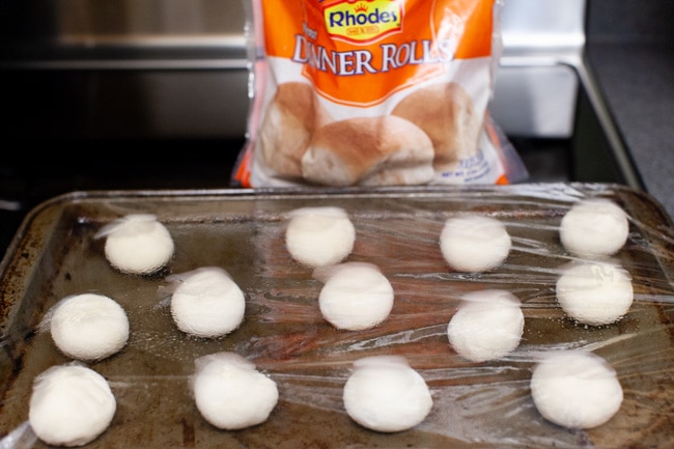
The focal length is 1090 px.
Operator: Find the true width of the frozen dough ball near (576, 389). (in cm) Answer in JSON.
Robot: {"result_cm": 4.9}
